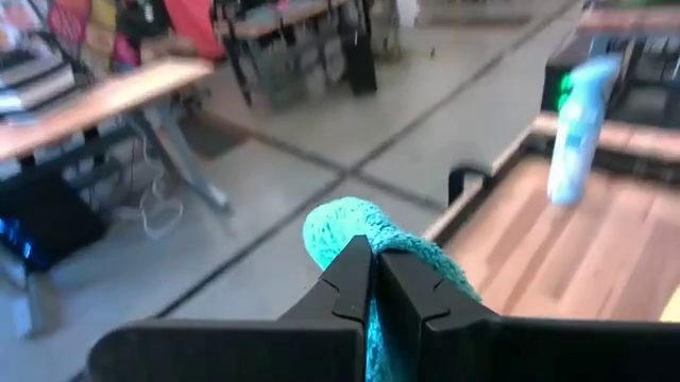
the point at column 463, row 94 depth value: 10 feet
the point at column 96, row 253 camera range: 8 feet
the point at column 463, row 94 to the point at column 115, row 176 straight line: 10 feet
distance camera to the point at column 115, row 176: 9 feet
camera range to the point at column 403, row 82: 12 feet
